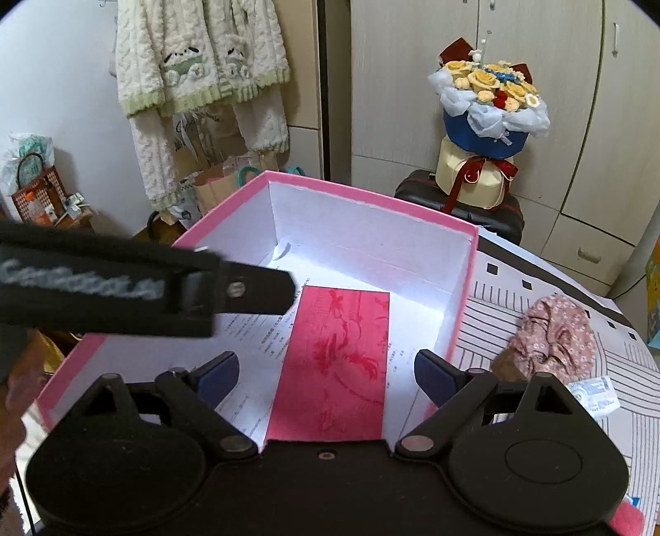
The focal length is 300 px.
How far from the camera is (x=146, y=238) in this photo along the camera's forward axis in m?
1.425

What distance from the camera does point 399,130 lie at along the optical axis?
2.694 ft

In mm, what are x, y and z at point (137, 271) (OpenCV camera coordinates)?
(-47, -4, 67)

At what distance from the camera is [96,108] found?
2.857ft

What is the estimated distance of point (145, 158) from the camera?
75.7 centimetres

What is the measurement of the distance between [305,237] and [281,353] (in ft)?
0.402

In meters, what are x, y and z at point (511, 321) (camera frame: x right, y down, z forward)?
(0.204, 0.039, 0.295)

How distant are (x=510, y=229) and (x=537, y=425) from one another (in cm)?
75.4

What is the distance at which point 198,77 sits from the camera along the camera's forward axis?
0.662 metres

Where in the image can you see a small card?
(594,392)

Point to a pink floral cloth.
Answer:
(553, 334)

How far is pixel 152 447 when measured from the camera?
4.9cm

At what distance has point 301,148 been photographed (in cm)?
114.4

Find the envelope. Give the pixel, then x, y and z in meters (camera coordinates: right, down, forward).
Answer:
(342,355), at (0.014, 0.061, 0.267)

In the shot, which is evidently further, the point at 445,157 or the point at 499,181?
the point at 445,157

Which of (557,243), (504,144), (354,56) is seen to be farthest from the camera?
(557,243)

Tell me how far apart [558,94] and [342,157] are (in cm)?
81.4

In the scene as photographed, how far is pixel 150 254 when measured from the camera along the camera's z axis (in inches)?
2.70

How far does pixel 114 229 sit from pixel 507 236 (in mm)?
1602

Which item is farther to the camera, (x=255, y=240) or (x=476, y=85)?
(x=476, y=85)
